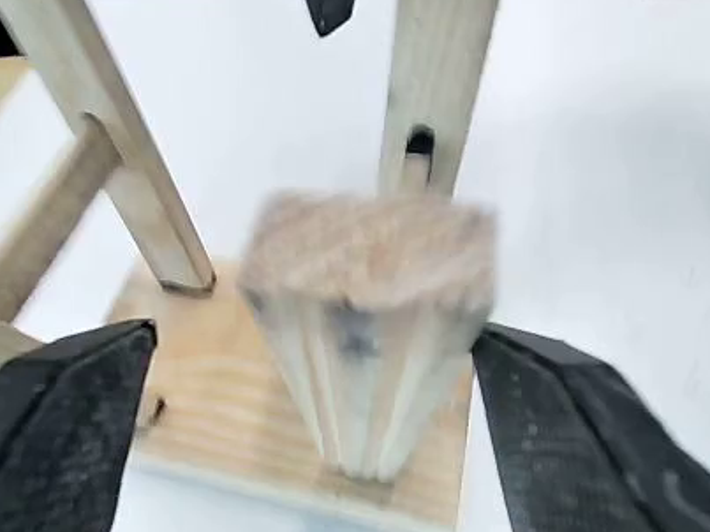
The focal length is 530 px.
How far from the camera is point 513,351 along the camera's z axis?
0.274 ft

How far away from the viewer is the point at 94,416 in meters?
0.071

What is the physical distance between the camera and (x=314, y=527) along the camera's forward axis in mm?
269

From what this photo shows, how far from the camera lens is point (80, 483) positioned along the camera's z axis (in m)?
0.067

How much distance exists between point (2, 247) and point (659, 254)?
1.175ft

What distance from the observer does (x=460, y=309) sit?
0.093 m

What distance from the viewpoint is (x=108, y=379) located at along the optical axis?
77 millimetres

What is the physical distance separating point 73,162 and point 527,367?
0.177m

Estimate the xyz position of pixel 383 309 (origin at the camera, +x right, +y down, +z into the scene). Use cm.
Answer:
(0.5, 0.8, 9.4)

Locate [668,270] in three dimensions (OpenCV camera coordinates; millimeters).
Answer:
(189, 3, 348)

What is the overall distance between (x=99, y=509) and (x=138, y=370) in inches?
0.95

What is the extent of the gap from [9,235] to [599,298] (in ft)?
1.027

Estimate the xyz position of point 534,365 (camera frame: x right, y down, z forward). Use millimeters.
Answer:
(25, 14, 77)

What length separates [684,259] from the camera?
35.1 cm

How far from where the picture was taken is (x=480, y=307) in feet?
0.309

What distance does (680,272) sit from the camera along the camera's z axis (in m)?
0.346
